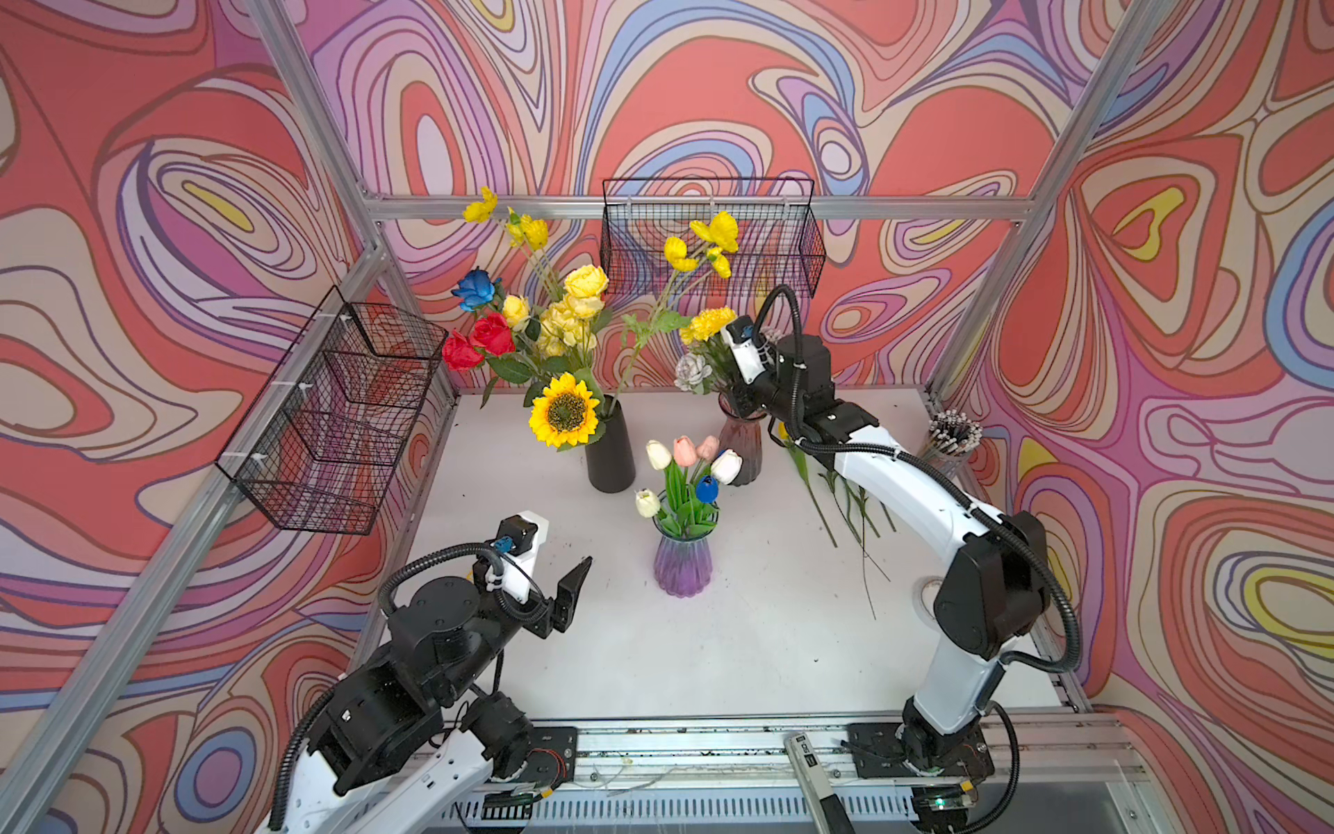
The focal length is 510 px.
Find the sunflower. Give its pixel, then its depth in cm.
(563, 416), 66.7 cm
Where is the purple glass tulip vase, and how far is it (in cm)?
(681, 570), 96.5 cm
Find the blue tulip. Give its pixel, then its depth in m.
(709, 487), 0.676 m
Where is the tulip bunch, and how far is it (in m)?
(693, 473), 0.778 m
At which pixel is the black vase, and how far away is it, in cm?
(611, 457), 98.6 cm
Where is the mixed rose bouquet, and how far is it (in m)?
(517, 342), 0.708 m
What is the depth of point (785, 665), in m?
0.840
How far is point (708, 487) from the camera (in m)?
0.674
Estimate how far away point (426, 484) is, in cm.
111.4
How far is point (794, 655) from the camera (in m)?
0.861
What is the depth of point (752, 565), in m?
0.941
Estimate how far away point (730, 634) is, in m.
0.863
